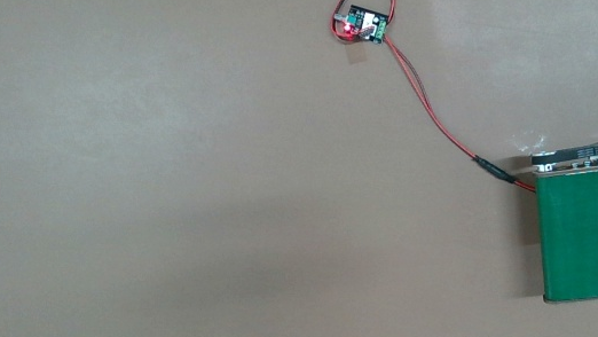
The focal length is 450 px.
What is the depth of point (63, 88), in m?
0.592
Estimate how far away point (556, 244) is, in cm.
51.3
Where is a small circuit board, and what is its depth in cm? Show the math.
Position in the image: (367, 24)
Edge pixels: (342, 17), (385, 30)
Span in pixels = sqrt((385 - 342)**2 + (30 - 17)**2) = 45 px
Real span ~ 5.5 cm
Depth = focal length * real span / span in pixels = 450 * 5.5 / 45 = 55.0 cm
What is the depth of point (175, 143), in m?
0.594
